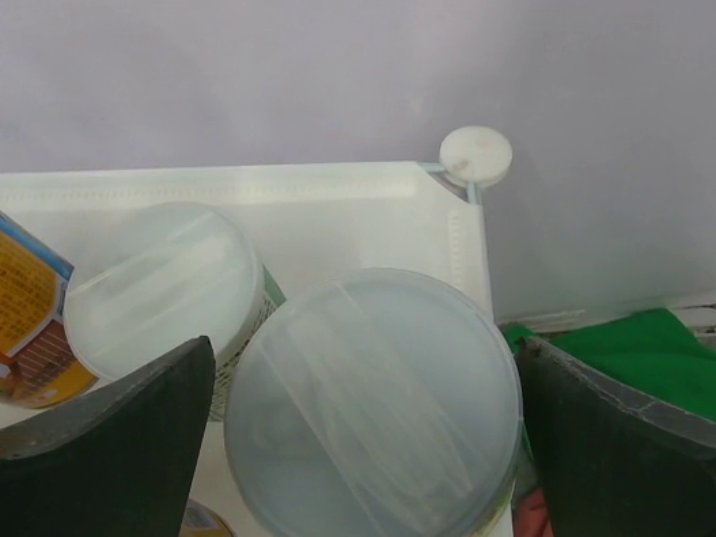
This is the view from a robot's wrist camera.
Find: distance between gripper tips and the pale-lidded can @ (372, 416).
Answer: 26 mm
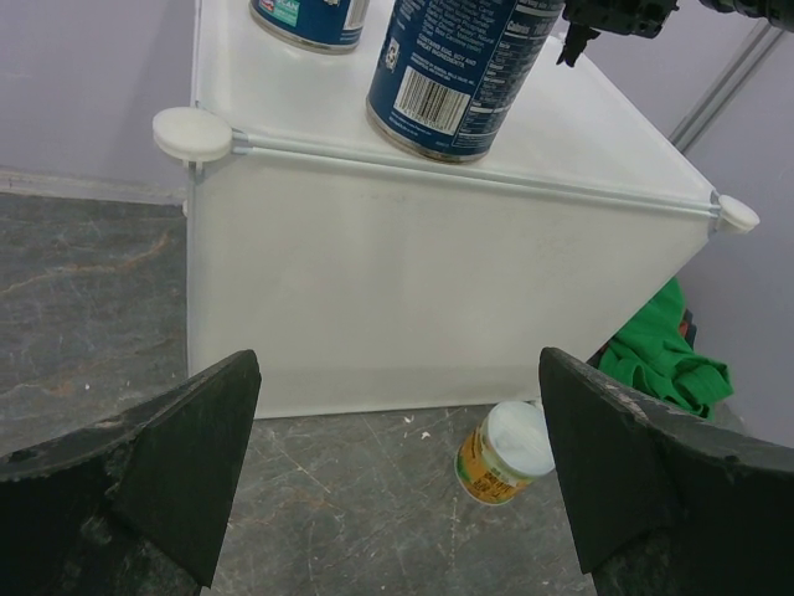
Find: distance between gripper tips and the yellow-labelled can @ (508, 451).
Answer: 331 mm
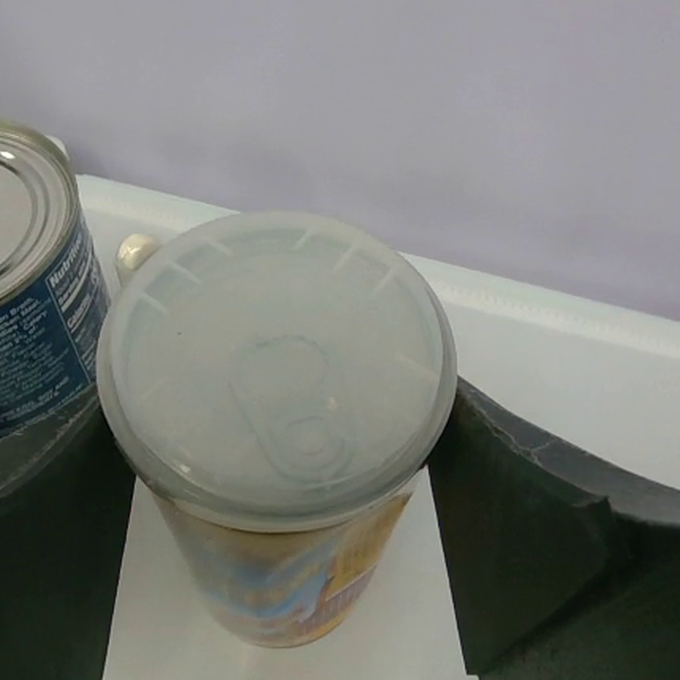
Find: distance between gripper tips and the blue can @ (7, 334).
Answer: 81 mm
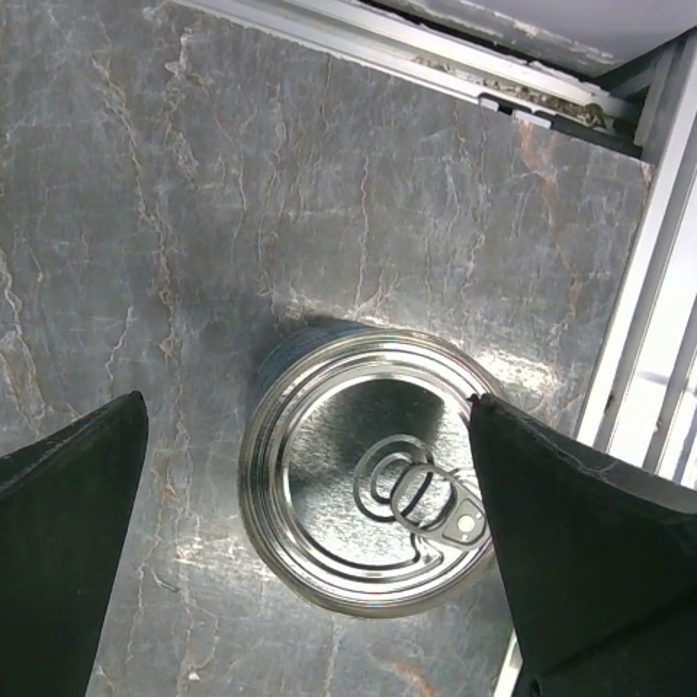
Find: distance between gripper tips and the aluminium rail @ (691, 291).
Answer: 240 mm
